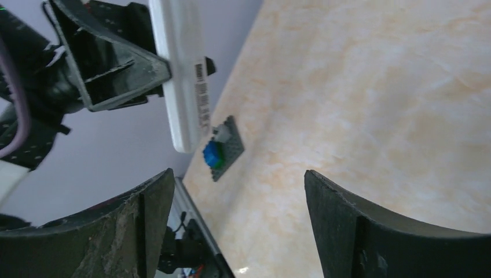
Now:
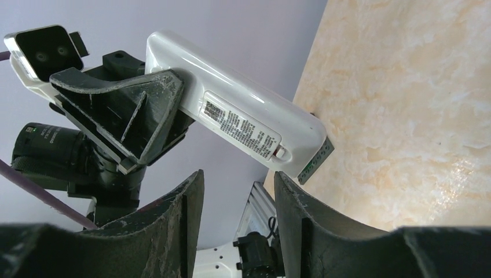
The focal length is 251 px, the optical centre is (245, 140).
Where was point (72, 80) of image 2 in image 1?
moved
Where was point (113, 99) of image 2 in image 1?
moved
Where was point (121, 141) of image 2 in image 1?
moved
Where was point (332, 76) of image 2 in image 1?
[251, 84]
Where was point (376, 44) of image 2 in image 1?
[287, 61]
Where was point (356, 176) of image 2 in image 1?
[258, 176]
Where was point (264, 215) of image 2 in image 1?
[179, 208]
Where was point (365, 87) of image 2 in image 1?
[274, 97]
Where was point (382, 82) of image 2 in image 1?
[287, 95]
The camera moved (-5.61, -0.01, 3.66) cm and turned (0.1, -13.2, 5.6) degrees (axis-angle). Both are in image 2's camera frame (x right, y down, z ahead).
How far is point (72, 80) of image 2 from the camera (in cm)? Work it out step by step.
In image 1: it moved, so can't triangulate
Depth by eye ≈ 19.1 cm
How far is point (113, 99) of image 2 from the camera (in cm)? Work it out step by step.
In image 1: it moved, so can't triangulate
Depth by eye ≈ 19.2 cm
